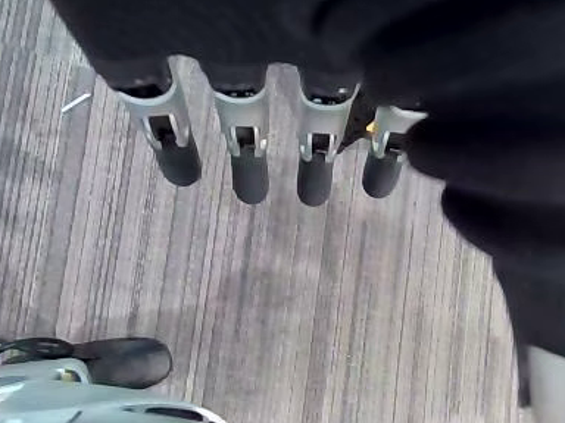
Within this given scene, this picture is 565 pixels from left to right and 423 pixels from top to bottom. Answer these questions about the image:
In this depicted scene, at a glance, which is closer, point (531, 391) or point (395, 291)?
point (531, 391)

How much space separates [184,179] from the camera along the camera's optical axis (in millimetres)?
187

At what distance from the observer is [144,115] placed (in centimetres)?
14.3

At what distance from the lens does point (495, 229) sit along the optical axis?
0.244ft

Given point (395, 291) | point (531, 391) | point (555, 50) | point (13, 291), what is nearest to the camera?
point (555, 50)

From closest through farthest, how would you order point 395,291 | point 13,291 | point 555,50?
point 555,50
point 13,291
point 395,291

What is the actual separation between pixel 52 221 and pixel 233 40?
569 millimetres

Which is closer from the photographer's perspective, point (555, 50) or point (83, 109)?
point (555, 50)

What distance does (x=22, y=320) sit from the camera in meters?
0.56

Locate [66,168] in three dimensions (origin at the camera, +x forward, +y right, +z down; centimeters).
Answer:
(60.0, -26.5, -5.0)

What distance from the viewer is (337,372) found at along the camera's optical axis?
0.65 m

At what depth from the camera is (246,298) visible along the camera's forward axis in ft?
2.06

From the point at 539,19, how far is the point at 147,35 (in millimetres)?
64

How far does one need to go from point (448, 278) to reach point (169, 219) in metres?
0.44

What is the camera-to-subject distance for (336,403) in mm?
639

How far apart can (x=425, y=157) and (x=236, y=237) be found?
22.33 inches

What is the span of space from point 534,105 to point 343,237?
626 mm

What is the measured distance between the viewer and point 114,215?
60.2 cm

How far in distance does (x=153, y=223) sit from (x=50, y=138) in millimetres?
155

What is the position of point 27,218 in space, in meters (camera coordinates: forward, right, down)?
(0.579, -0.307, 0.011)

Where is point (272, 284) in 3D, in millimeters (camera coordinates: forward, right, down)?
(640, -14, 102)

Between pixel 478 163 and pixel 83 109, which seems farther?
pixel 83 109

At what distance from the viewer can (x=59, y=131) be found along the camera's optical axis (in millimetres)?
605
